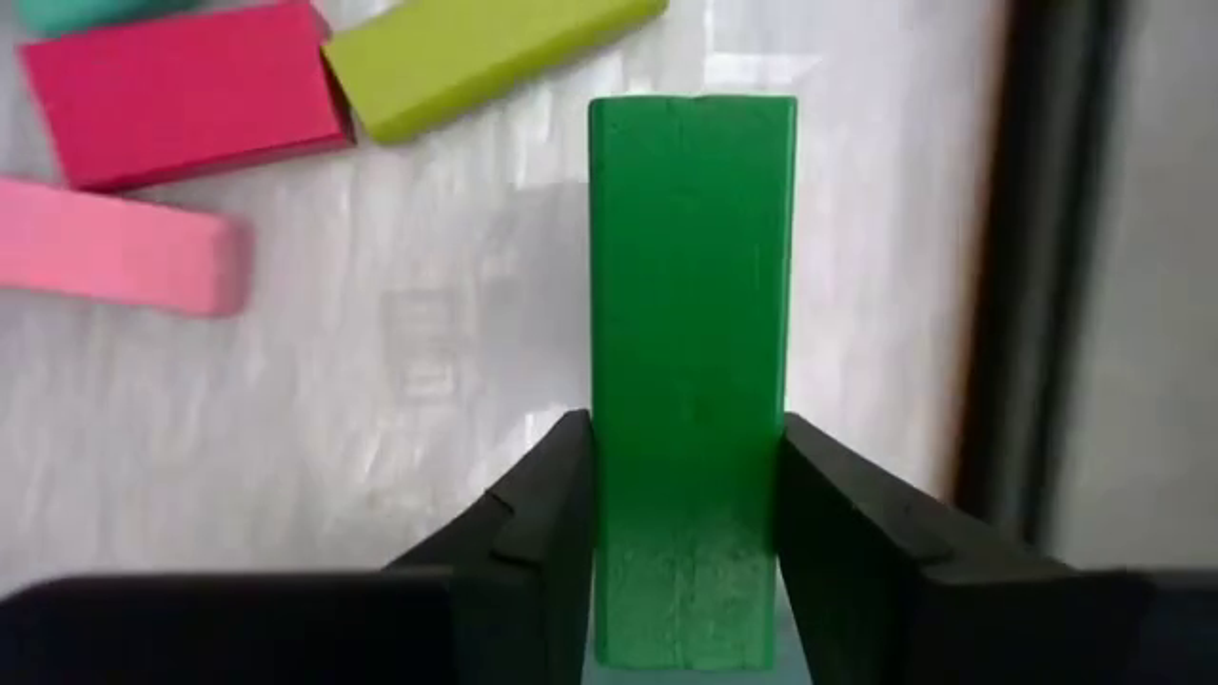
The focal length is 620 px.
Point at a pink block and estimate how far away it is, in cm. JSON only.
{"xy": [117, 248], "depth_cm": 14.2}
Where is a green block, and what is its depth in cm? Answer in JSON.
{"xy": [689, 362], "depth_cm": 9.1}
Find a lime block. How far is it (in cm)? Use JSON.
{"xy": [484, 56], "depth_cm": 14.0}
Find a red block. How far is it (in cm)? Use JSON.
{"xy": [181, 94], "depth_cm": 13.7}
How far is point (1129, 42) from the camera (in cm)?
15.2
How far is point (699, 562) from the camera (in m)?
0.094
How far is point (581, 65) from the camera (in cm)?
15.7
